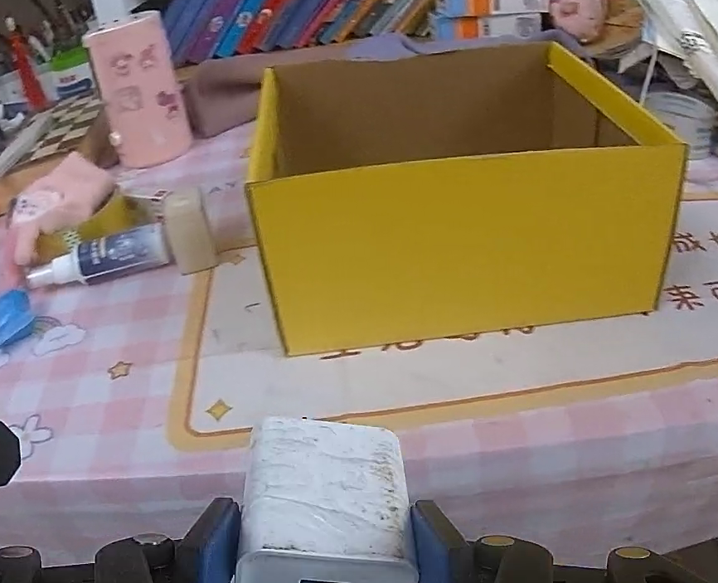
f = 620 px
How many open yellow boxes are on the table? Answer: There is one open yellow box.
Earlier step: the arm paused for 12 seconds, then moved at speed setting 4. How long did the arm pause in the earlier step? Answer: 12 seconds.
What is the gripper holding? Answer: A white, scuffed, box-shaped object.
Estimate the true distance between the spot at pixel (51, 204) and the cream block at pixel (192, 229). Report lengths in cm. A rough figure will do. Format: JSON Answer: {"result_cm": 15}
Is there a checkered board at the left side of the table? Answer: Yes, there is.
